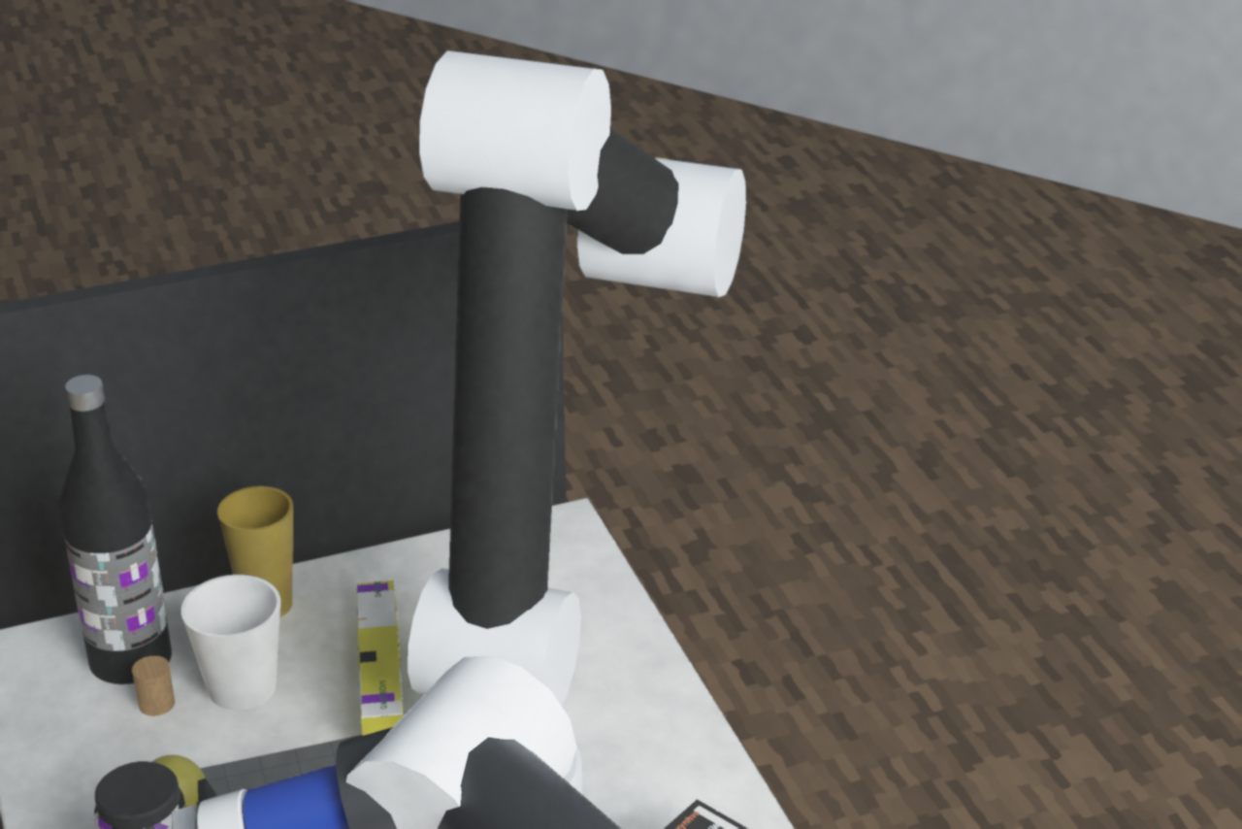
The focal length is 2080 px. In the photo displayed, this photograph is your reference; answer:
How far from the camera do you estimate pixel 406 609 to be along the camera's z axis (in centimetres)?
198.8

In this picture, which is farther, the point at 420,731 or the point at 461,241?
the point at 461,241

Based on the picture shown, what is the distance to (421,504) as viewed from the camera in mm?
2190

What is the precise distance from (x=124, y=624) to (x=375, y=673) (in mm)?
233

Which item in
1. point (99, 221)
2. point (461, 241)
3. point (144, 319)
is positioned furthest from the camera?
point (99, 221)

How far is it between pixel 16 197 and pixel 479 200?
288.5 cm

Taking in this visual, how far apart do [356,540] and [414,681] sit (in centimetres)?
53.1

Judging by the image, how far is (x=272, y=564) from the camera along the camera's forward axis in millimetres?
1933

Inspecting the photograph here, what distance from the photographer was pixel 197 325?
1982 millimetres

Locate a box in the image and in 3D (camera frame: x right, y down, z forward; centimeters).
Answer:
(378, 656), at (-21.5, 21.5, 185.0)

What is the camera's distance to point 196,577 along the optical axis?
7.005ft

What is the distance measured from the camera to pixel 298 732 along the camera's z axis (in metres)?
1.84

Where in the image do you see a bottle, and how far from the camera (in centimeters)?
[110, 545], 181.1 centimeters

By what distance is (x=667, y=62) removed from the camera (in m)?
4.59

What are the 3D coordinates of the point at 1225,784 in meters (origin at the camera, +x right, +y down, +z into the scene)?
(0.807, 0.494, 2.780)

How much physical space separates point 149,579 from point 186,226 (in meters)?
2.31

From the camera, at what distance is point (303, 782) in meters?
1.32

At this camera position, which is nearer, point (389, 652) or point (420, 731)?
point (420, 731)

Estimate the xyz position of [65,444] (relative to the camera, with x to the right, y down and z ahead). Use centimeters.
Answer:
(-53.2, 2.8, 199.8)
